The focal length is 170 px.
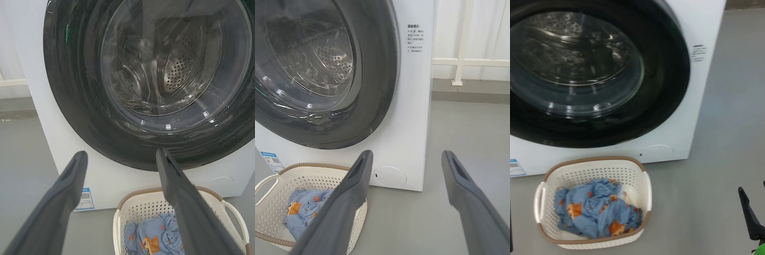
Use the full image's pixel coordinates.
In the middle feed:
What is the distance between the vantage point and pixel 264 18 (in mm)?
399

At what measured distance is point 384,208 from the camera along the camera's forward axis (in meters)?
0.542

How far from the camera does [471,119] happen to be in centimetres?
89.6

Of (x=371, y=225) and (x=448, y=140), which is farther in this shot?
(x=448, y=140)

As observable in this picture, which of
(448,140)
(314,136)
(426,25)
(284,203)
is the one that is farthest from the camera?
(448,140)

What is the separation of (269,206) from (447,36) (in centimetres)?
112.2

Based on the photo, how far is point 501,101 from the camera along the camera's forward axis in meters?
0.991

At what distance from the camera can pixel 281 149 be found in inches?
23.20

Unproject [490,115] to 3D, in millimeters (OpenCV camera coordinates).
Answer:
(600, -66, 915)

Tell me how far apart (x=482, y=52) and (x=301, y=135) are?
3.499 ft

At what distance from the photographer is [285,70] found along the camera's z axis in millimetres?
471

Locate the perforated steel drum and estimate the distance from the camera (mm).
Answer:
(331, 59), 429 mm

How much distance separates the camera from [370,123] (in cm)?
37.9

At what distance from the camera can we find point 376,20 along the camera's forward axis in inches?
10.46

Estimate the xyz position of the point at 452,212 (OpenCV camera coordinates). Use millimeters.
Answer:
(207, 255, 501)

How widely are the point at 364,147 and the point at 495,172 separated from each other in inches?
19.21

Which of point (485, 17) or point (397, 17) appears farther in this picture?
point (485, 17)

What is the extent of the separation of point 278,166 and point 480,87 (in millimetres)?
1129
